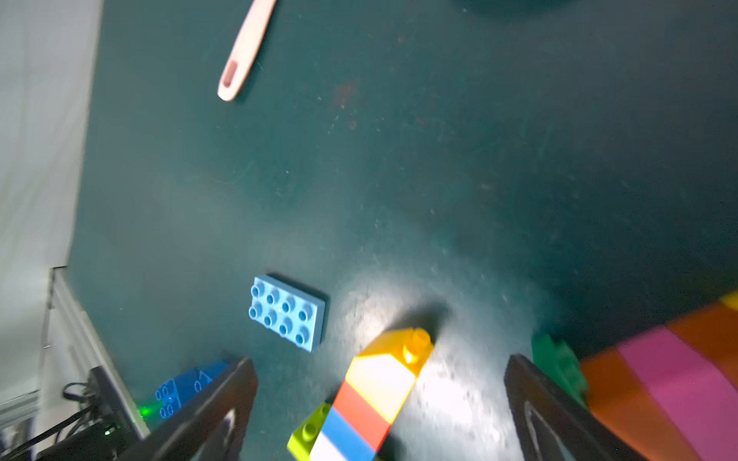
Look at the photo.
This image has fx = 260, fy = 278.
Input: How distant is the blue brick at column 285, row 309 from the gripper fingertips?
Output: 0.114 m in a straight line.
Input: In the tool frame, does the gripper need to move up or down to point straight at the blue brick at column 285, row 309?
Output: The gripper should go down.
